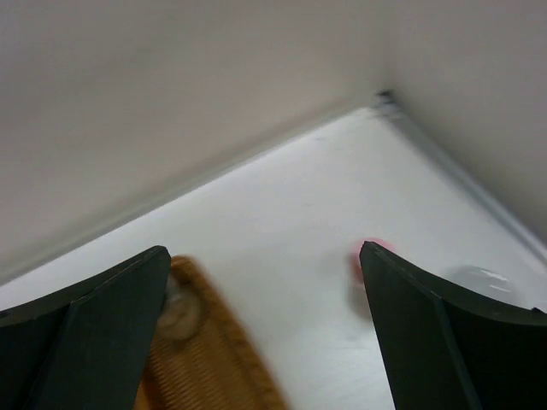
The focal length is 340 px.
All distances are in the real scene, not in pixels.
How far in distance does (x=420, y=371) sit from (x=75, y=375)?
0.286 feet

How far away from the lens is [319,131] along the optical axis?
1.947ft

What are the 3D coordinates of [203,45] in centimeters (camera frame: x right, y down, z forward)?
(-9.7, -22.1, 45.5)

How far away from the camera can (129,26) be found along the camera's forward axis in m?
0.404

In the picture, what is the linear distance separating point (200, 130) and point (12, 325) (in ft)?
1.690

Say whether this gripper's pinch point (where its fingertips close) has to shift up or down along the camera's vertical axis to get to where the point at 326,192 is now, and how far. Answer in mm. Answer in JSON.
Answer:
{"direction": "up", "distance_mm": 43}

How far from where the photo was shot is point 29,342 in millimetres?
66

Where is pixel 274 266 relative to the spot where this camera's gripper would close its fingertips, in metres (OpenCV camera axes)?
(0.005, 0.061, 0.319)

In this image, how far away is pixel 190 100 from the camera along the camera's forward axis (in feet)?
1.663

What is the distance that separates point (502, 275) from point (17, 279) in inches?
28.88

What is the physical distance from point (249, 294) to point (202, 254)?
0.105 meters

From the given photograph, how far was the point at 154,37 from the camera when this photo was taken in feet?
1.391

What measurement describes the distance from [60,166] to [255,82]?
0.323 meters

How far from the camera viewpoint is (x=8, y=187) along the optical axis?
49.6 cm

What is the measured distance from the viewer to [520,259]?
39.5 centimetres

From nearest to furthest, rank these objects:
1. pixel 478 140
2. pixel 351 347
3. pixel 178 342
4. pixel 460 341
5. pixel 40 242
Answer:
pixel 460 341, pixel 351 347, pixel 178 342, pixel 478 140, pixel 40 242

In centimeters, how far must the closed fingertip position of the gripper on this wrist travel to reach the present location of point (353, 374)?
29.1

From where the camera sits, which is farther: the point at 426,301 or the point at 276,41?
the point at 276,41

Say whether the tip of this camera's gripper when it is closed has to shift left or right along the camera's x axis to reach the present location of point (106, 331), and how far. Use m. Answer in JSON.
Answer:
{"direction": "left", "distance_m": 0.043}

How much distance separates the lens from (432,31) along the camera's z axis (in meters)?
0.444

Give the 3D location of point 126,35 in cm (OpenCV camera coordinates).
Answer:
(-18.3, -21.3, 41.1)

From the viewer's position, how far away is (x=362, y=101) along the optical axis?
2.028ft

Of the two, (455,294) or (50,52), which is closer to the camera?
(455,294)

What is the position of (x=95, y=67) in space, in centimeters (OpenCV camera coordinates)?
(-22.8, -17.9, 42.3)

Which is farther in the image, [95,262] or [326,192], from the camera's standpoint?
[95,262]

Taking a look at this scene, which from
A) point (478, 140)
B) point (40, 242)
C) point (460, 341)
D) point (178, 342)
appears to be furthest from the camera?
point (40, 242)

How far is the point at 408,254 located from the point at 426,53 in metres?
0.290
